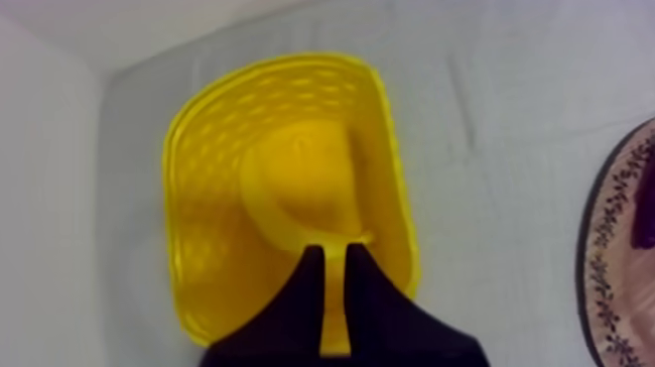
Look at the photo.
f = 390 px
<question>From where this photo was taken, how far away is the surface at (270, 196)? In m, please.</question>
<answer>That's 0.399 metres.</answer>
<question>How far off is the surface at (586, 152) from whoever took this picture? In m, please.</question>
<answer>Roughly 0.333 metres from the viewpoint.</answer>
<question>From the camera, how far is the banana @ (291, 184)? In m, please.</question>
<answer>0.398 metres, roughly.</answer>
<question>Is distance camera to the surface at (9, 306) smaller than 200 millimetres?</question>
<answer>Nope</answer>
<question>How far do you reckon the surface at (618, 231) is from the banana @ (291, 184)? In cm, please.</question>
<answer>33.9 centimetres or so.</answer>
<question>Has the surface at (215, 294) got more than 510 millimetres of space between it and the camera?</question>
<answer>Nope</answer>
